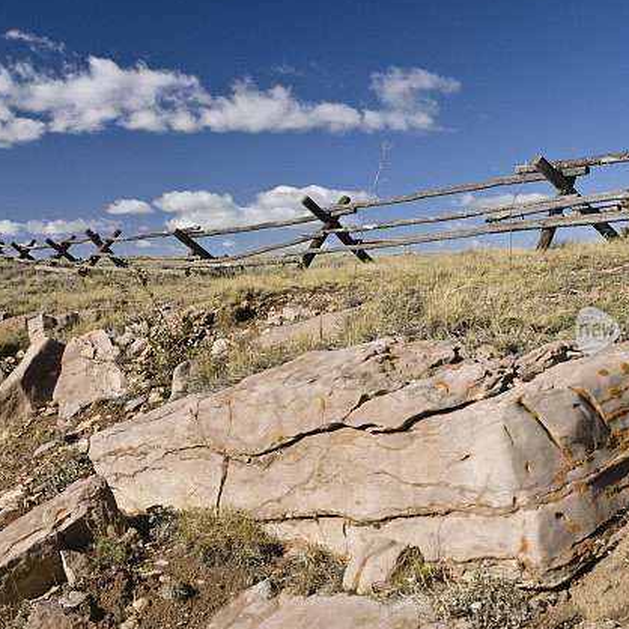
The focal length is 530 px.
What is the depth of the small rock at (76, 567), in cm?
430.9
